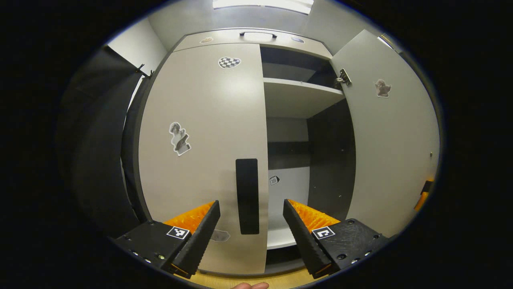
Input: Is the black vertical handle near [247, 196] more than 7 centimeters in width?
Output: no
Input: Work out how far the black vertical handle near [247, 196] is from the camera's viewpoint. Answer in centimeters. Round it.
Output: Maybe 16 centimeters.
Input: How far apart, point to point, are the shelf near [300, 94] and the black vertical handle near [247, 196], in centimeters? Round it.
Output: The distance is about 28 centimeters.
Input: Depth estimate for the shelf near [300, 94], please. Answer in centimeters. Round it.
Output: The depth is 28 centimeters.
